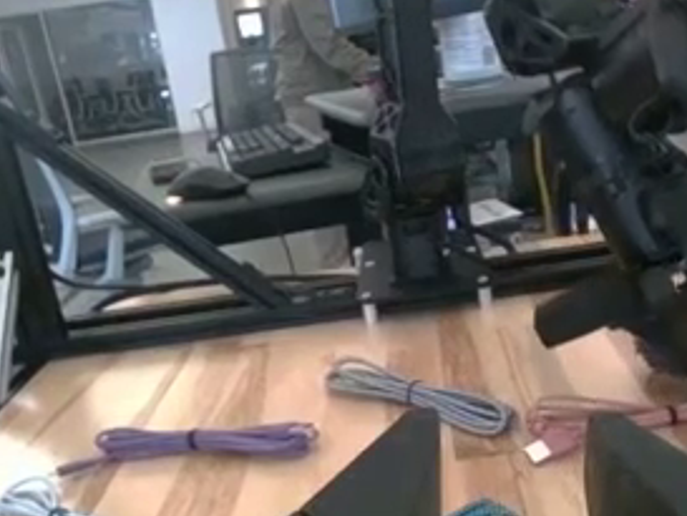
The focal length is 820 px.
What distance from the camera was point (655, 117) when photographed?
438 mm

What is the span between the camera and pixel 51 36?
4542mm

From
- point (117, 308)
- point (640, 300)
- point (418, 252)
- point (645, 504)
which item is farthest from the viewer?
point (117, 308)

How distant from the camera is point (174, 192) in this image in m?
1.147

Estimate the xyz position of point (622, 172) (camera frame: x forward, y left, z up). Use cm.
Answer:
(46.8, -16.2, 4.9)

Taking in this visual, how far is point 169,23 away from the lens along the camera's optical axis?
14.915 feet

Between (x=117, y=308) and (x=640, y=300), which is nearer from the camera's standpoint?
(x=640, y=300)

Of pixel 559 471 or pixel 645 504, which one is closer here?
pixel 645 504

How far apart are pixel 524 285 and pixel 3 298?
1.520 feet

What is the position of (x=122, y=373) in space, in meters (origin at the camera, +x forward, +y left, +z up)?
(0.737, 0.188, -0.101)

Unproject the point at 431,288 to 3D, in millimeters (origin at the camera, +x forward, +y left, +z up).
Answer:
(766, -84, -29)

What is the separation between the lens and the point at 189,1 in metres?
4.536

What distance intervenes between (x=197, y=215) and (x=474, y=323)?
1.648 ft

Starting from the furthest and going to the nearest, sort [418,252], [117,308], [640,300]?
[117,308] → [418,252] → [640,300]

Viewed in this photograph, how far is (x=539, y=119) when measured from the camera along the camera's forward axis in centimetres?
51.3

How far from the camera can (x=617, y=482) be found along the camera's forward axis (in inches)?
3.43

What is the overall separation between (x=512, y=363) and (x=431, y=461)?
1.766 ft

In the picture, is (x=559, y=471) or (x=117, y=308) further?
(x=117, y=308)

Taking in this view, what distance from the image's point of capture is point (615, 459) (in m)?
0.088

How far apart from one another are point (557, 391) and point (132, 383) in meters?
0.354

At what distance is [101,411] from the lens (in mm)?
660

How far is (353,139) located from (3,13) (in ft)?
12.497

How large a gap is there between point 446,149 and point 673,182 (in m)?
0.274
